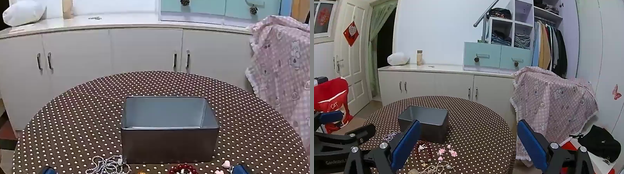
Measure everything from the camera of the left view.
the grey box seen at (169, 130), width
I need it in centimeters.
13.7 centimetres
Which one is less deep in the scene, the round polka-dot table seen at (80, 120) or the grey box seen at (169, 130)?
the grey box
The round polka-dot table seen at (80, 120) is how far from the grey box seen at (169, 130)? I need it in centimeters.
20.8 centimetres
what is distance of the white cabinet seen at (115, 50) to the camera
I need it in centimeters.
109.2 centimetres
